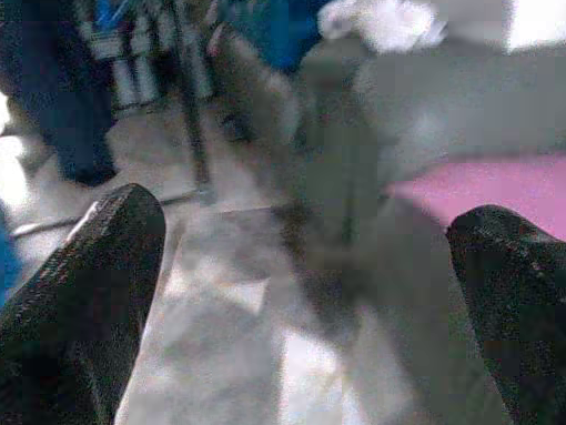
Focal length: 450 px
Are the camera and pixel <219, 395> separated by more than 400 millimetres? yes
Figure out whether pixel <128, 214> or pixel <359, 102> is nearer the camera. pixel <128, 214>
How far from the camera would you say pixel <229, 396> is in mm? 879 millimetres
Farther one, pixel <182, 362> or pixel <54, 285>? pixel <182, 362>
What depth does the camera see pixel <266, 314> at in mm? 1039 millimetres
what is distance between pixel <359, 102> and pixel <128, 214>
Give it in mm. 772 millimetres
